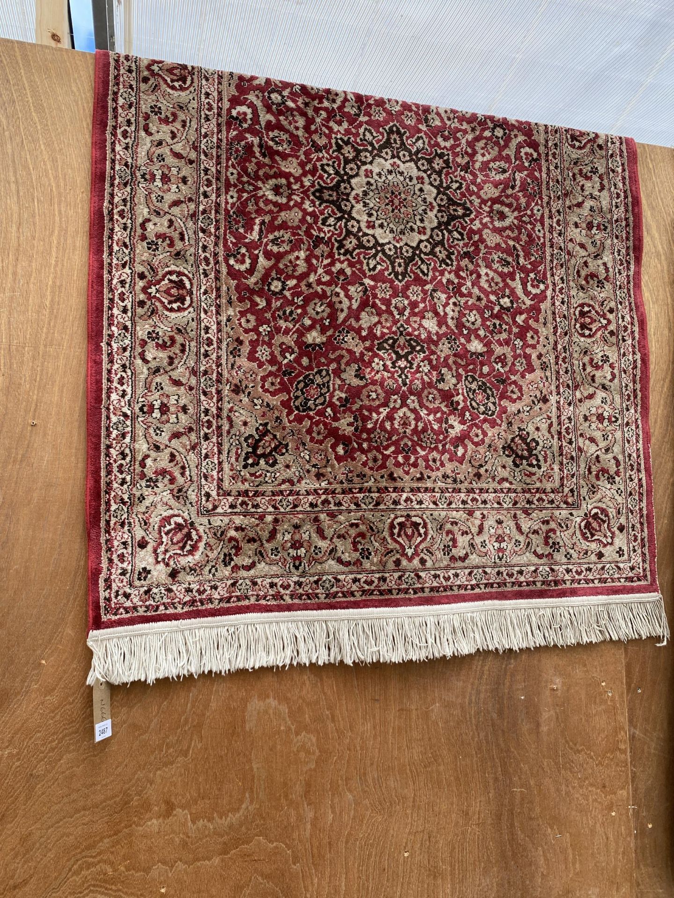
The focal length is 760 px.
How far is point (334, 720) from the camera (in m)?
1.89
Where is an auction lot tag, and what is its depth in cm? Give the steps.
Position in the image: (101, 711)
Opposite edges: (100, 741), (101, 680)
Apparent size = √((101 - 100)² + (741 - 680)²) = 61 px
Physical size ≈ 14.0 cm
Depth = focal length × physical size / apparent size = 760 × 14.0 / 61 = 174.4 cm
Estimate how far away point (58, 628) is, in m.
1.74
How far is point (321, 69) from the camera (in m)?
2.17
